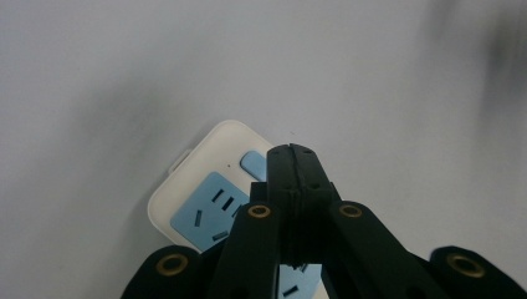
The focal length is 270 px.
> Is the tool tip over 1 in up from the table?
yes
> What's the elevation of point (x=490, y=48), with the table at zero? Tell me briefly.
Its height is 0.0 in.
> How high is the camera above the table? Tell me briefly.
The camera is at 6.7 in.
